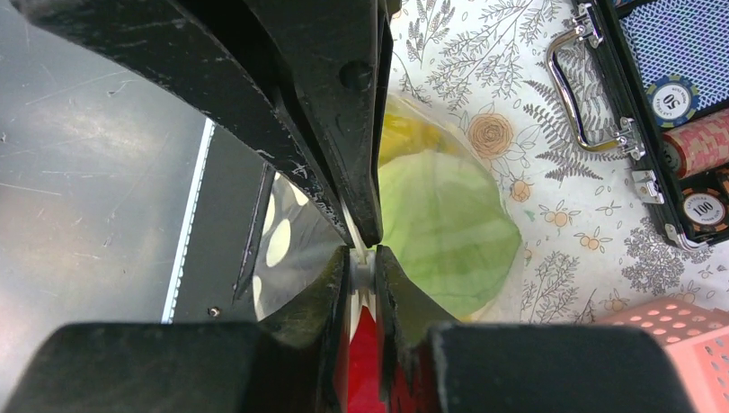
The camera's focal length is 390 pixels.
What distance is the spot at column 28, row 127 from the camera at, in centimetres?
39.0 cm

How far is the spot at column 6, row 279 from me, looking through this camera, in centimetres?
40.6 cm

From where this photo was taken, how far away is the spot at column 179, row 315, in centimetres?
38.8 cm

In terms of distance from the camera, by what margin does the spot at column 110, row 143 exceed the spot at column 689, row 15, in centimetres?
8.6 cm

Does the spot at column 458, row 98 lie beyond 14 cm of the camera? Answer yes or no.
Yes

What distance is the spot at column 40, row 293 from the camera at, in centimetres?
40.3 cm

